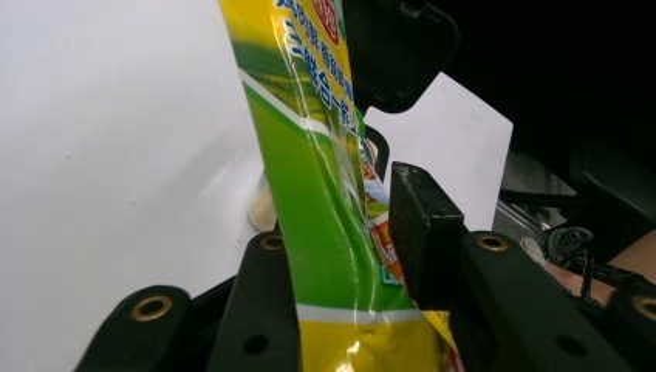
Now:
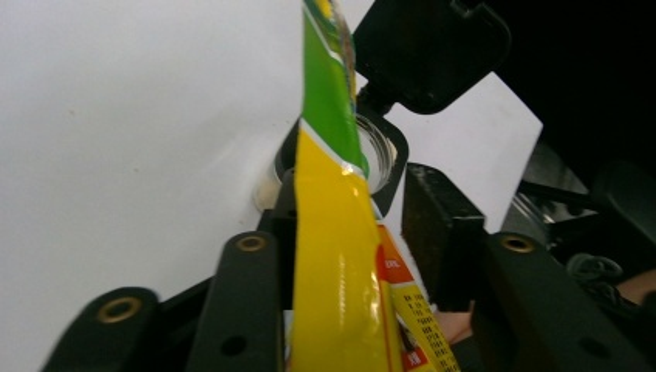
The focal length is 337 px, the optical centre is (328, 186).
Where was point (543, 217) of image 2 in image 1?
[541, 225]
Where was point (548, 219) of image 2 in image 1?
[545, 226]
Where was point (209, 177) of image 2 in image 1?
[204, 203]
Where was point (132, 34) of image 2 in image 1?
[120, 84]
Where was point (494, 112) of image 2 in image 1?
[465, 117]
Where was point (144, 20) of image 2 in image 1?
[130, 71]
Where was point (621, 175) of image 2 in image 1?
[593, 156]
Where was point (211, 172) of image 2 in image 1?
[205, 198]
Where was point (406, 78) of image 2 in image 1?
[374, 82]
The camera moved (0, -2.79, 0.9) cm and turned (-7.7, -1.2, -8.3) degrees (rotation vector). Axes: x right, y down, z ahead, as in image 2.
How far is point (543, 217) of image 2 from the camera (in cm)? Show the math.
Match in image 1: (541, 225)
Lens distortion: small
With the camera's turn undone = (541, 225) rotated by (7.7, 1.2, 8.3) degrees = (544, 211)
Shift in y = 211 − 217 = -6 px, too small to triangulate
Estimated depth ≈ 139.7 cm
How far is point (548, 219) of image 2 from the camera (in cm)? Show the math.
Match in image 1: (545, 226)
Lens distortion: small
With the camera's turn undone = (545, 226) rotated by (7.7, 1.2, 8.3) degrees = (547, 212)
Shift in y = 212 − 219 = -7 px, too small to triangulate
Estimated depth ≈ 140.6 cm
